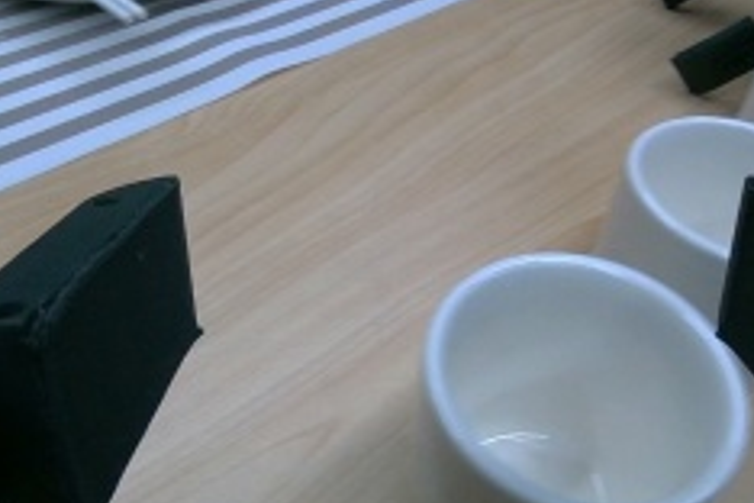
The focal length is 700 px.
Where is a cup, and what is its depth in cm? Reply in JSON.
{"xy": [588, 411], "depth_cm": 18.7}
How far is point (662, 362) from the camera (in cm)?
15.7
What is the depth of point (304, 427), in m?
0.20
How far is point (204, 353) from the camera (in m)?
0.22
